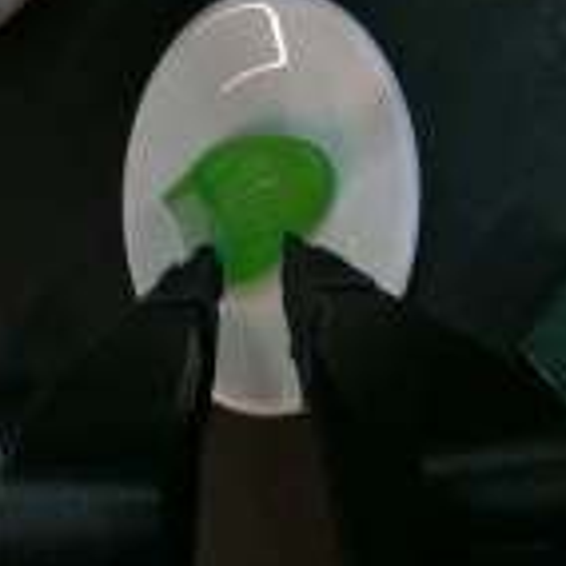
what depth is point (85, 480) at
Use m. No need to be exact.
0.07 m

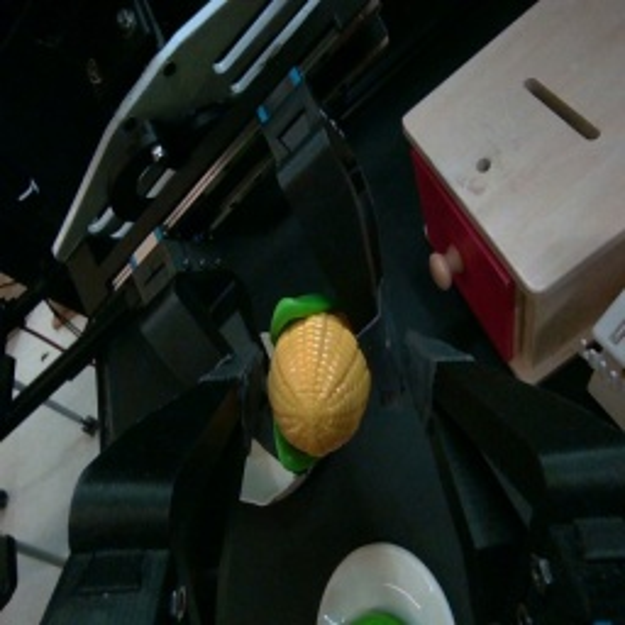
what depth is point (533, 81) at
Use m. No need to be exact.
0.26 m

